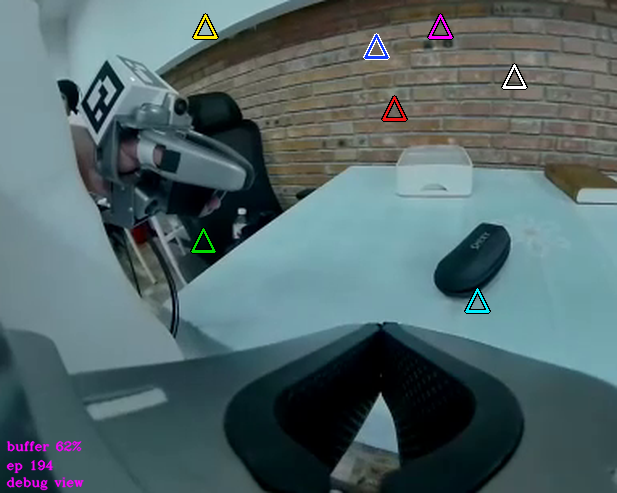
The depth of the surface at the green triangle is 1032 mm.
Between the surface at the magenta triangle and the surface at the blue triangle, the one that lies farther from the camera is the surface at the blue triangle.
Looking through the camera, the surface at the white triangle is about 478 mm away.
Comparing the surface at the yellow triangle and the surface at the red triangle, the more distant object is the surface at the yellow triangle.
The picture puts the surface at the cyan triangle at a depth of 277 mm.
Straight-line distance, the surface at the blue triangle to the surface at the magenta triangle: 246 mm.
